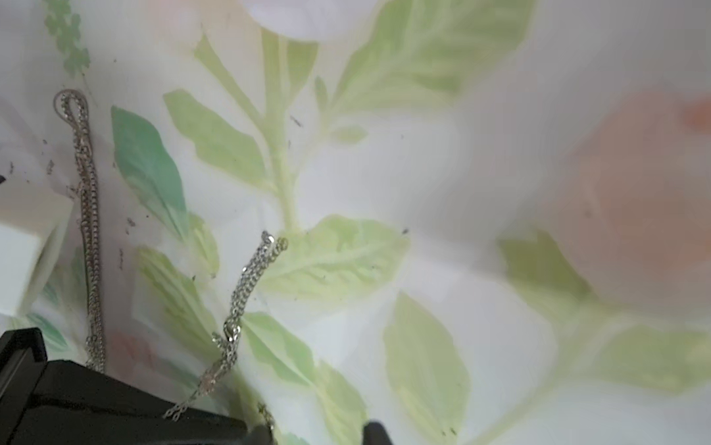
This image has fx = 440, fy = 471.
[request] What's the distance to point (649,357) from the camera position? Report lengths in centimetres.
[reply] Looks like 11.8 cm.
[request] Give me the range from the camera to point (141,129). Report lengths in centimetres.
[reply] Its depth is about 16.3 cm.
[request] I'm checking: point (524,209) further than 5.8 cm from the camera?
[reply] Yep
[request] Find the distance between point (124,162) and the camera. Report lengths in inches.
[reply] The camera is 6.8 in from point (124,162).
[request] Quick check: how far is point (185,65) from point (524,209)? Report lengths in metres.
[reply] The distance is about 0.114 m.
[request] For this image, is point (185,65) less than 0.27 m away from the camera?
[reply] Yep
